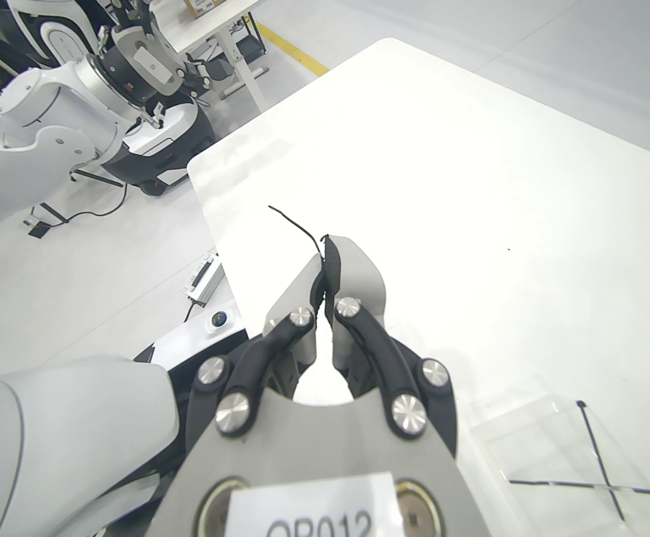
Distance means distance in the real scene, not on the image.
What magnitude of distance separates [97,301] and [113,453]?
1.680 meters

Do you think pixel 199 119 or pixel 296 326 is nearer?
pixel 296 326

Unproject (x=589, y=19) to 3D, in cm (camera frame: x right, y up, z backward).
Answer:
(135.8, 123.7, -116.6)

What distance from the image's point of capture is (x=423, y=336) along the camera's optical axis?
281mm

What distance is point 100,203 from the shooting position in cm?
189.7

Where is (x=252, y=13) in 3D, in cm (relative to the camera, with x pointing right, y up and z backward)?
(-78.0, 246.6, -229.4)

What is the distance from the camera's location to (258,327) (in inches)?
13.17

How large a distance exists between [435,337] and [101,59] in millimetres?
566

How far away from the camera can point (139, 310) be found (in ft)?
4.391

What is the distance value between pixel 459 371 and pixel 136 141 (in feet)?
6.312

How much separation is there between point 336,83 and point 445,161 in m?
0.333

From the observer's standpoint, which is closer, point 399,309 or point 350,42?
point 399,309

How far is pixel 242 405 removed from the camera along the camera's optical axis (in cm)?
6.1

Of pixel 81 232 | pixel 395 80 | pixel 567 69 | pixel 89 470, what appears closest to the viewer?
pixel 89 470

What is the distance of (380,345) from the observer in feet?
0.237

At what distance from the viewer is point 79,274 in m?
1.614

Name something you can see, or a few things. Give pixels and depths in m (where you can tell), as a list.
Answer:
- clear tray (538, 433)
- thin black zip tie (294, 223)
- white table (457, 178): 0.350 m

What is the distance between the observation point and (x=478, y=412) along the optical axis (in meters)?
0.240
